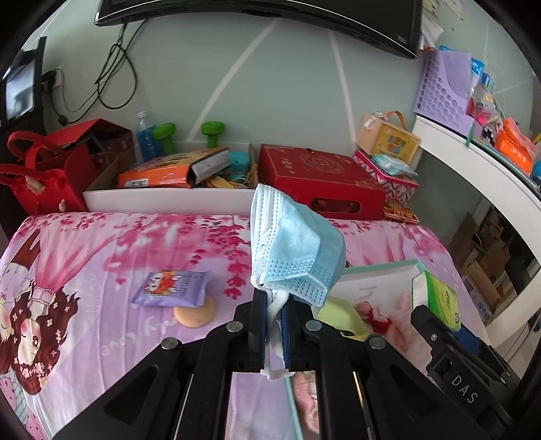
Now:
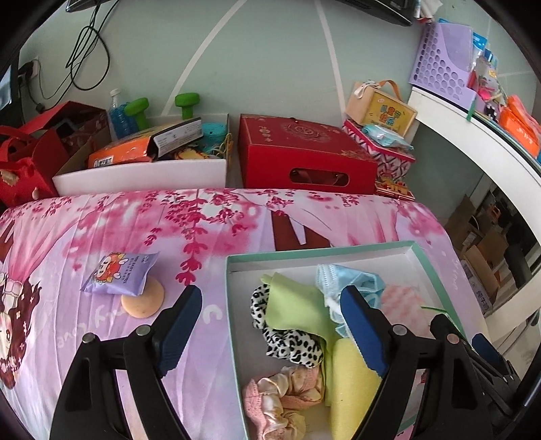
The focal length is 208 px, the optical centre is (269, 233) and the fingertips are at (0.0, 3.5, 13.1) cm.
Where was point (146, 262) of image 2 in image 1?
[199, 279]
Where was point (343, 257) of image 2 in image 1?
[360, 275]
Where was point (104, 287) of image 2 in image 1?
[159, 300]
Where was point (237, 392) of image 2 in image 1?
[289, 381]
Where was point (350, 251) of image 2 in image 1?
[366, 270]
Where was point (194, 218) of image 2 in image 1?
[234, 241]
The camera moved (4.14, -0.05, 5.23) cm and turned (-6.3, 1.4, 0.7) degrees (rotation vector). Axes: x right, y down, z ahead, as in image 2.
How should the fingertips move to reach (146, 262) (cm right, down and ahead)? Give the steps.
Match in image 1: (199, 279)
Lens distortion: too large to triangulate
Depth ~ 19.5 cm
Right of the camera ~ -13.3 cm
Down from the camera ~ 3.2 cm
Offset = (right, down, depth) - fingertips = (-13.3, 3.2, 19.5) - (0.0, 3.5, 13.1) = (-13.3, -0.3, 6.4) cm
Between the fingers? no
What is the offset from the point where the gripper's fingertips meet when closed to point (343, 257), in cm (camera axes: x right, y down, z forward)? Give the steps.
Match in image 1: (360, 275)
Lens distortion: too large to triangulate
Depth ~ 26.2 cm
Right of the camera ~ 9.8 cm
Down from the camera ~ 3.2 cm
Offset = (right, down, depth) - fingertips = (9.8, 3.2, 26.2) - (0.0, 3.5, 13.1) = (9.8, -0.3, 13.1) cm
Between the fingers? no
